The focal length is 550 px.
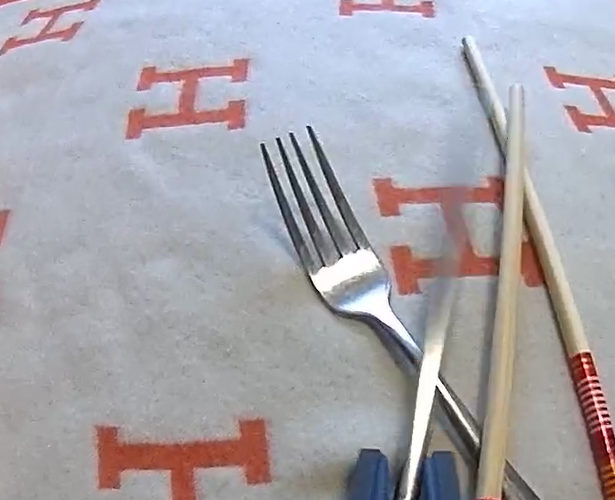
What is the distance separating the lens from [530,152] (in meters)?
0.186

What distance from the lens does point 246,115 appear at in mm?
196

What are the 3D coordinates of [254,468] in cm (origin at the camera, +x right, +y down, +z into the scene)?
(-1.4, 5.2, 12.4)

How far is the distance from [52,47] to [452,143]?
193mm

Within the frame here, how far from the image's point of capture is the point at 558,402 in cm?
13.0

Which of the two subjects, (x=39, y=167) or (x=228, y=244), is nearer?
(x=228, y=244)

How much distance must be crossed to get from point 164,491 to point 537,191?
0.489ft

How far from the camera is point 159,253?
0.161m

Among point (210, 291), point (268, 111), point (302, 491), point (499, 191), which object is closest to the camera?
point (302, 491)

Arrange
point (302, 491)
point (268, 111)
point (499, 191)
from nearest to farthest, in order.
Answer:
1. point (302, 491)
2. point (499, 191)
3. point (268, 111)

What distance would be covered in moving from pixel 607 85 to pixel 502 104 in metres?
0.063

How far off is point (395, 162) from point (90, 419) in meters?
0.124

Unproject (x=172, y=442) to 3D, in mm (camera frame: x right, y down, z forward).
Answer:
(-35, 47, 128)

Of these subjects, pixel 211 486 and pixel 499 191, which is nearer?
pixel 211 486

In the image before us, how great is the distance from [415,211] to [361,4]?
131 millimetres

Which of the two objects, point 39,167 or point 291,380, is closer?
point 291,380

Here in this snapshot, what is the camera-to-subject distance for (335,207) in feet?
0.556

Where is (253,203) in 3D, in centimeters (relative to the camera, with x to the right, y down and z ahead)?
(-1.7, -1.5, 17.1)

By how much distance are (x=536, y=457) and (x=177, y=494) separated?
0.091 meters

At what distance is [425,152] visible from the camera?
7.25 inches

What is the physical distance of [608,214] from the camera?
16.9 centimetres

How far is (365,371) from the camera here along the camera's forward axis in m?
0.138

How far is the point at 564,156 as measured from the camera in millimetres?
185
